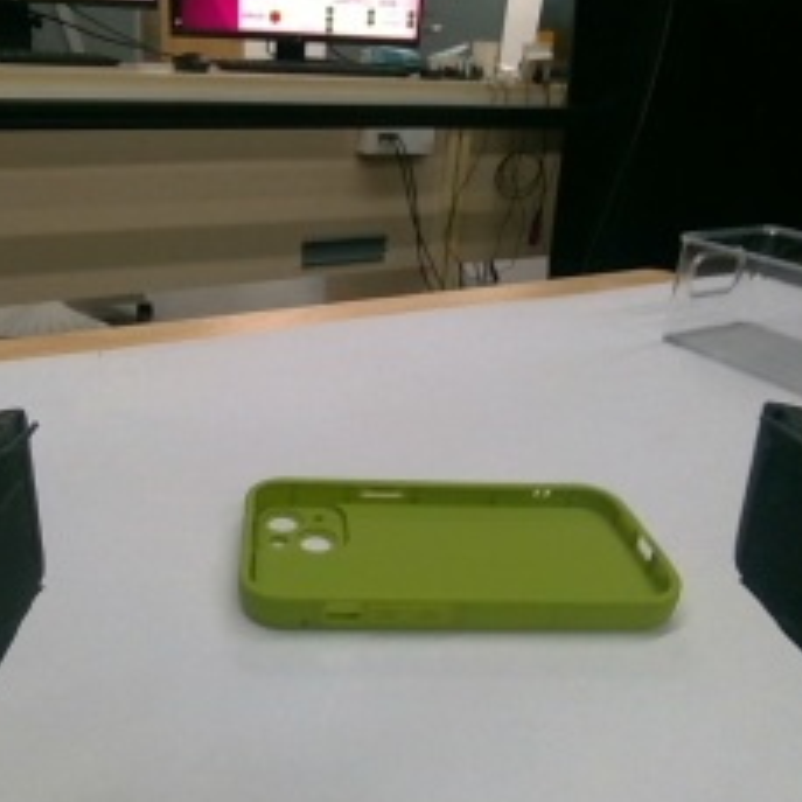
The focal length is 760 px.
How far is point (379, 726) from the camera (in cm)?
21.7
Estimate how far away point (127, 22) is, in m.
1.848
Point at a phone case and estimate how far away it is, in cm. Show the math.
Pixel: (365, 555)
Edge pixels: (243, 555), (663, 555)
Apparent size = 663 - 243 = 420 px
Physical size ~ 15.4 cm
Depth = focal length * physical size / apparent size = 760 * 15.4 / 420 = 27.9 cm
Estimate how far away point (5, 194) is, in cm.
137.7
